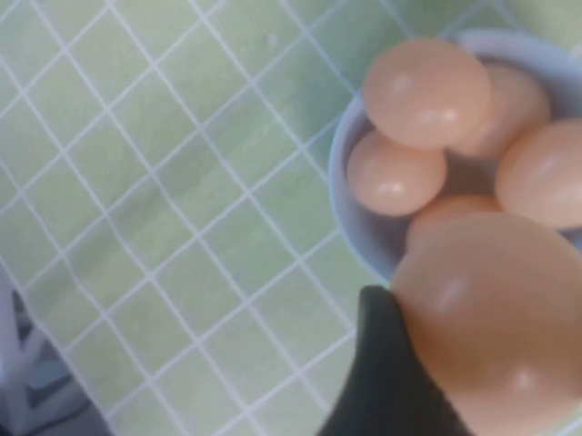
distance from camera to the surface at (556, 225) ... 21.2cm
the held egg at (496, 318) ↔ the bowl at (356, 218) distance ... 15.9cm
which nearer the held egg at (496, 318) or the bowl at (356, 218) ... The held egg
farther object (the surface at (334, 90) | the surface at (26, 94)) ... The surface at (26, 94)
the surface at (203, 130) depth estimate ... 32.3cm
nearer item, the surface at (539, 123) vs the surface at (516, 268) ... The surface at (516, 268)
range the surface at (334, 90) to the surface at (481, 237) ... 20.3cm
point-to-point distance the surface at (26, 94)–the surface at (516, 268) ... 34.4cm
